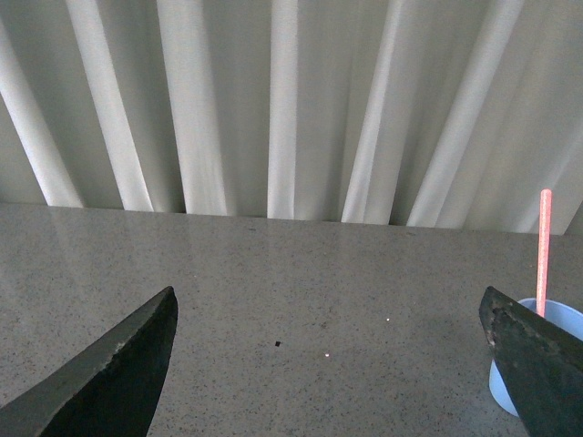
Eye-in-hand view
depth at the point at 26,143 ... 0.609 m
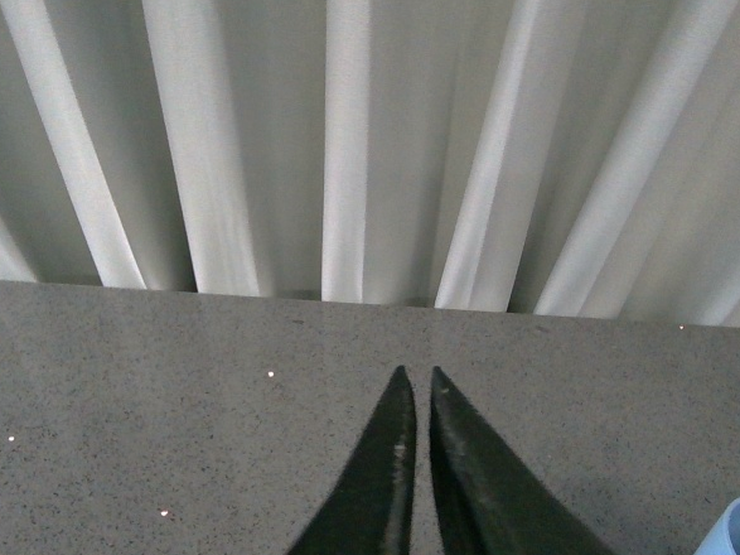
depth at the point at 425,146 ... 0.500 m
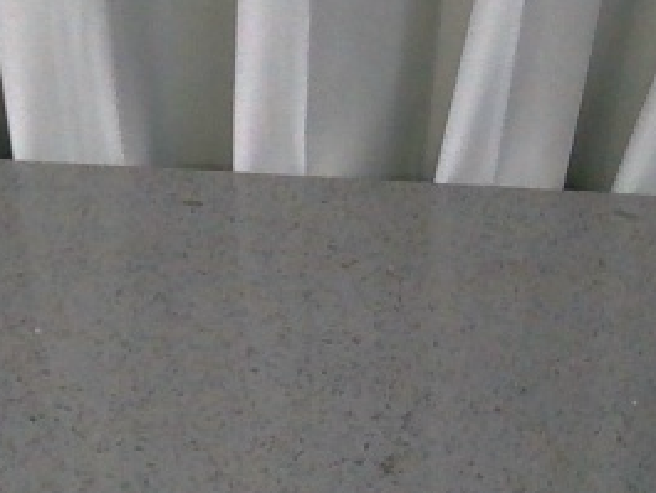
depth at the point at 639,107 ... 0.634 m
